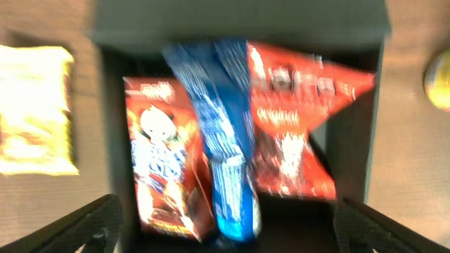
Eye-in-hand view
what's the x/y/z offset of the blue packet from the fingertips in centimetres? camera axes: x forward, y right, z up
(5.9, -1.1, 7.6)
